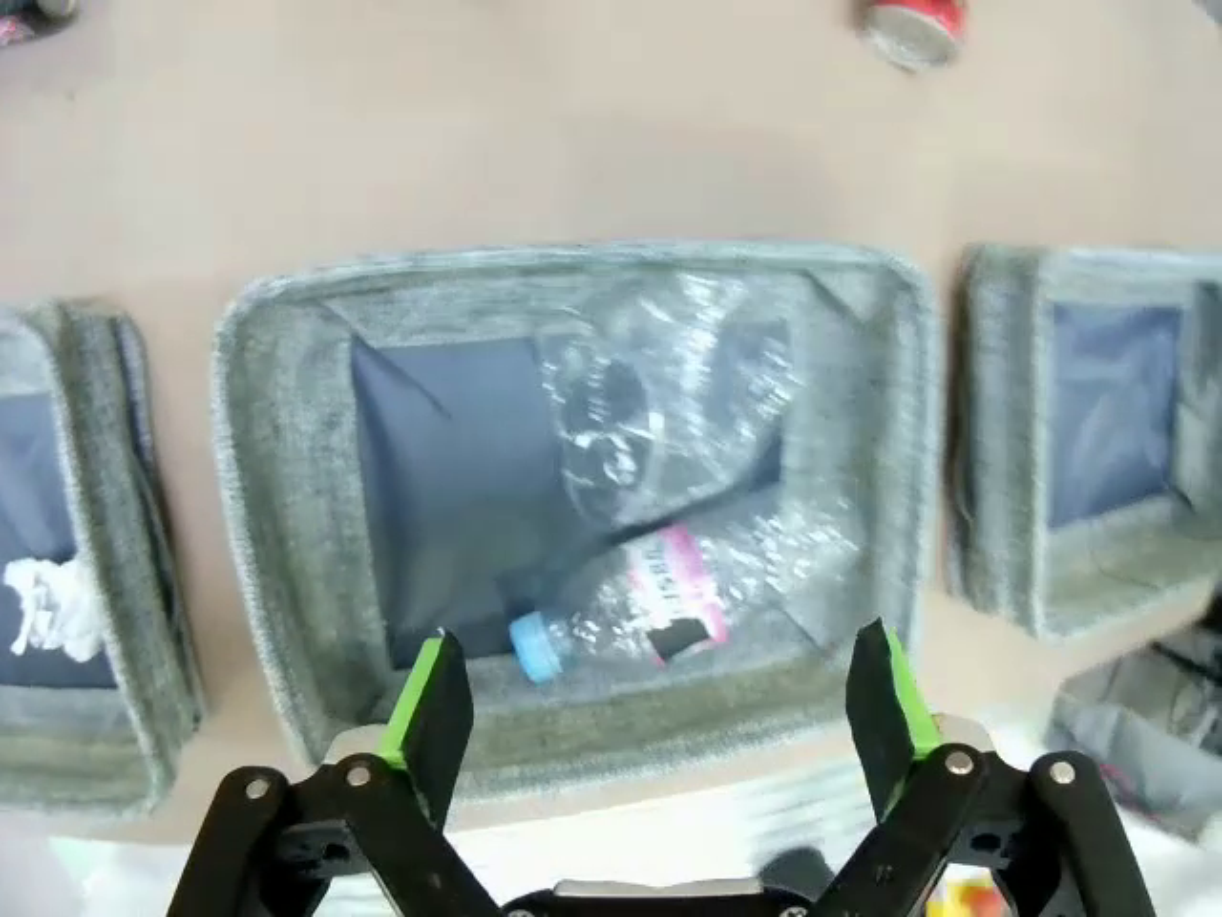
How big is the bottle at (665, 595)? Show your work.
Actual size: about 13.2 cm
Endpoints: (519, 660), (779, 545)
Apparent size = sqrt((779 - 519)^2 + (660 - 545)^2) = 284 px
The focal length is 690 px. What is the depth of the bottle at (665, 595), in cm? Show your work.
Distance = focal length * actual size / apparent size = 690 * 13.2 / 284 = 32.1 cm
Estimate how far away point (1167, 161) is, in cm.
38.3
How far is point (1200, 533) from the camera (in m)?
0.41
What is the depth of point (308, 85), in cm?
26.2
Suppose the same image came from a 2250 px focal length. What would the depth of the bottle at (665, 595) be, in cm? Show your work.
Distance = focal length * actual size / apparent size = 2250 * 13.2 / 284 = 104.6 cm
